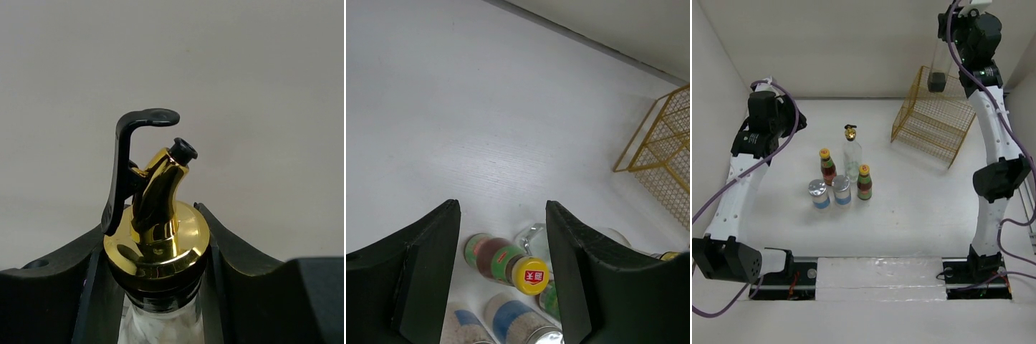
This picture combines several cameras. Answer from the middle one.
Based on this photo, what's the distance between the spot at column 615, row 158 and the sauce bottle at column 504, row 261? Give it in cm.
approximately 35.2 centimetres
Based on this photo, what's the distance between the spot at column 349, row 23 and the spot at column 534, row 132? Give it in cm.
approximately 31.3 centimetres
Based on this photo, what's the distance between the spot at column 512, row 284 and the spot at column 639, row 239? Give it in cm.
approximately 36.6 centimetres
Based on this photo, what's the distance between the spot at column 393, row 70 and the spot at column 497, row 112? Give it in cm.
approximately 16.3 centimetres
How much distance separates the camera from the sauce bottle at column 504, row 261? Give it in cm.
approximately 27.5 centimetres
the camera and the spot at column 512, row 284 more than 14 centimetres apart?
yes
